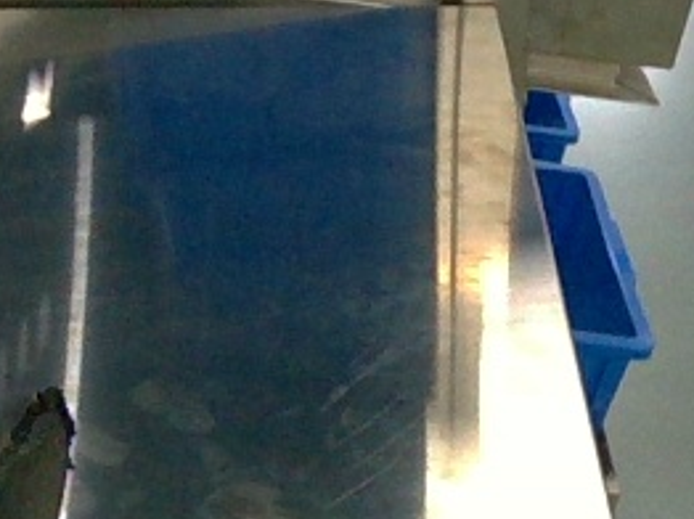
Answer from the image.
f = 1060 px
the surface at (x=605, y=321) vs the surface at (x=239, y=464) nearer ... The surface at (x=239, y=464)
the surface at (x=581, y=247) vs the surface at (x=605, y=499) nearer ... The surface at (x=605, y=499)
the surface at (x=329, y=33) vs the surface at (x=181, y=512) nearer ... The surface at (x=181, y=512)
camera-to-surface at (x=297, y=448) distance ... 382 mm
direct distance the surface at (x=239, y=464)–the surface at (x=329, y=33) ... 394 mm
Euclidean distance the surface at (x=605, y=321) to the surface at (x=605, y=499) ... 802 mm
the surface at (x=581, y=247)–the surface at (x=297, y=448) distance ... 920 mm
